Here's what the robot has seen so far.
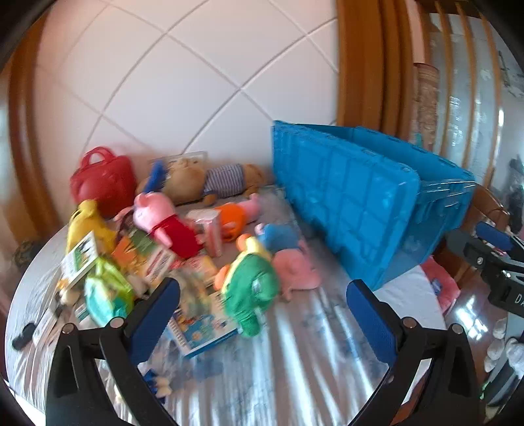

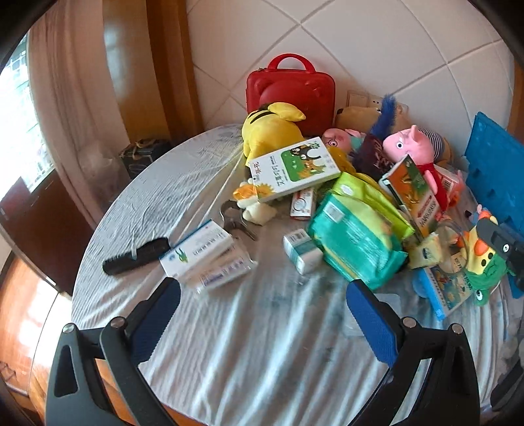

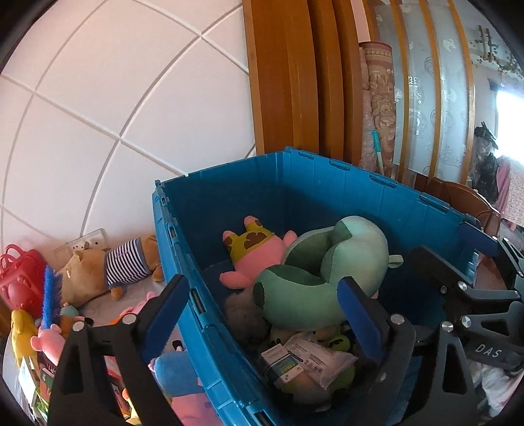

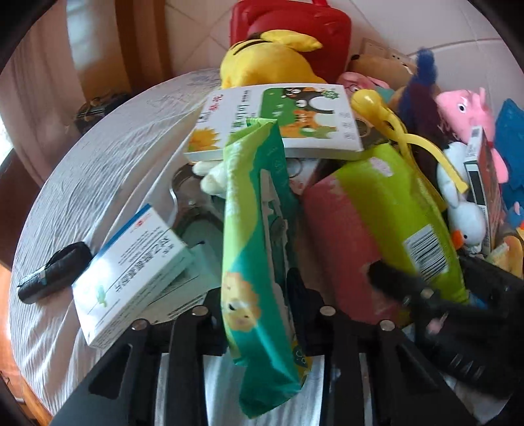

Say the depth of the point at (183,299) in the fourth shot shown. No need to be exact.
Approximately 5 inches
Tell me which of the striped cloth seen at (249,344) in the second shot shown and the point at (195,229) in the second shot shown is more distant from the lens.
The point at (195,229) in the second shot shown
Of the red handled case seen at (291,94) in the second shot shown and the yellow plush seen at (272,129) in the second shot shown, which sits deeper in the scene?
The red handled case
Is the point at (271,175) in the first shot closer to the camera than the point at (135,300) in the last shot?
No
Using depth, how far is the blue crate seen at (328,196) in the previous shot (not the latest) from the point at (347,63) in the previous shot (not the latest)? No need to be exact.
Approximately 23 inches
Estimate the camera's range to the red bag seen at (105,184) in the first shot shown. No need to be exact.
Approximately 22 inches
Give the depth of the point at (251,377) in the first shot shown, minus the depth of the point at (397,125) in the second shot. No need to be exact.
-9 inches
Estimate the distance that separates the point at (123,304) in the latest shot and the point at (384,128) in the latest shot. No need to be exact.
Approximately 12 inches
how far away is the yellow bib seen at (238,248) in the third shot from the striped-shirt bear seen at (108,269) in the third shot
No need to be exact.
Approximately 16 inches
